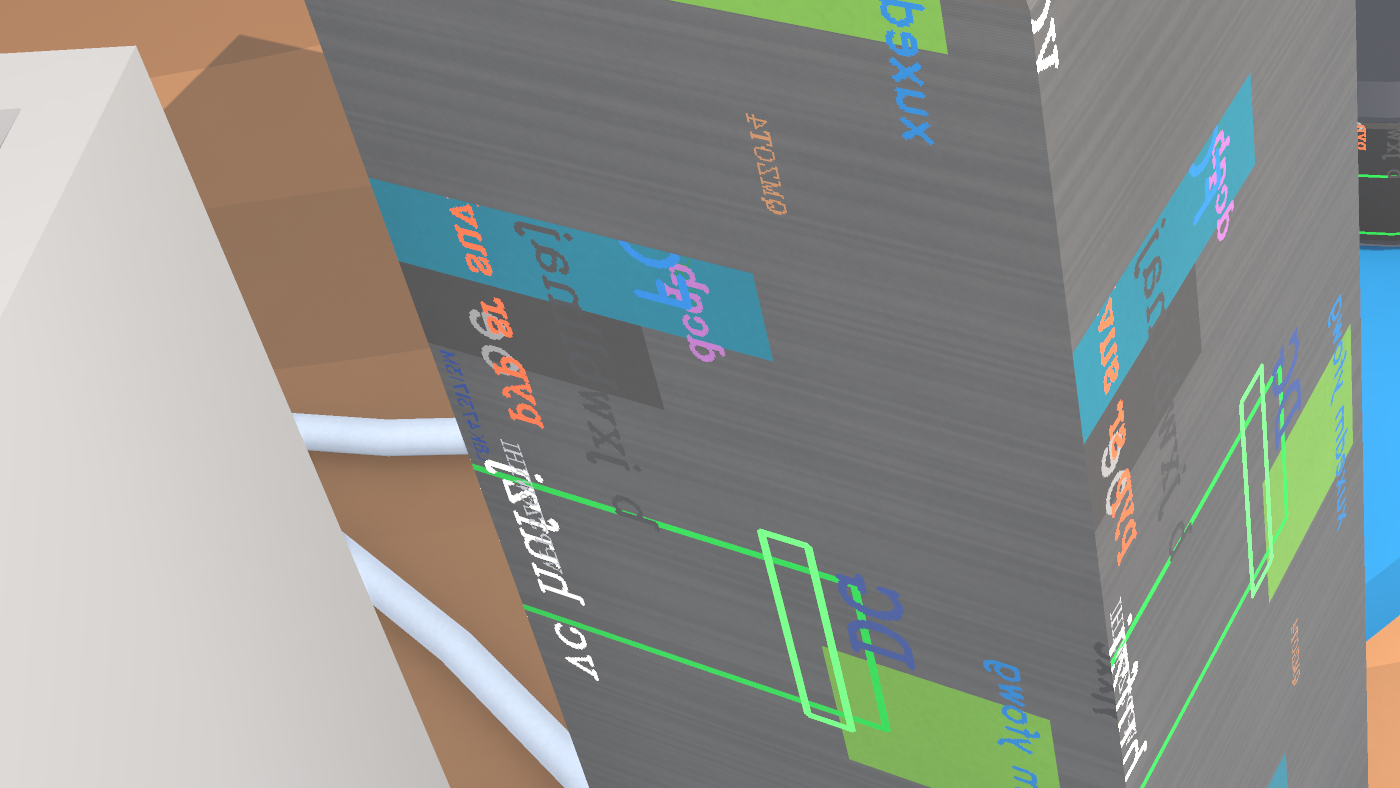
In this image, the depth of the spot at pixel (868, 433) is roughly 24 centimetres.
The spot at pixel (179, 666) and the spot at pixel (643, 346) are 6 centimetres apart.
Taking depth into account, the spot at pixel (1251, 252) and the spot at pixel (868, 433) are 4 centimetres apart.
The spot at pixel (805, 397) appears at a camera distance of 24 centimetres.
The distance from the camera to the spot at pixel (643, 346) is 25 centimetres.
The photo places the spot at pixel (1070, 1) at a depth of 20 centimetres.
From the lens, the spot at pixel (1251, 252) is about 25 centimetres away.
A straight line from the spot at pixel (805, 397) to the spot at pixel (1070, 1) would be 6 centimetres long.
